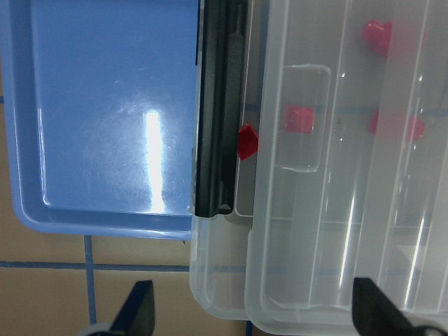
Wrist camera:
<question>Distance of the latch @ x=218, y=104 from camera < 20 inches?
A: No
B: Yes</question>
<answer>B</answer>
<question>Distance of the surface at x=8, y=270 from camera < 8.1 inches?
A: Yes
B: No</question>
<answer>B</answer>
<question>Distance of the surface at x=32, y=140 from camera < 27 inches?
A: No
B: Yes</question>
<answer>B</answer>
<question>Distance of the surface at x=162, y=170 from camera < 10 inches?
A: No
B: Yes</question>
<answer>A</answer>
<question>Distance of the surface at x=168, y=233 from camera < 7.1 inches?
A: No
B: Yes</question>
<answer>A</answer>
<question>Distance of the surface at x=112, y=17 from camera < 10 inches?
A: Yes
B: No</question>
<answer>B</answer>
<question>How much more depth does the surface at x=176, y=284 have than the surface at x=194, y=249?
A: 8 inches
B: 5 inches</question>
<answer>A</answer>
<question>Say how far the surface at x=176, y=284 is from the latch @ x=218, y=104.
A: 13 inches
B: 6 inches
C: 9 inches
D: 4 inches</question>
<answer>A</answer>
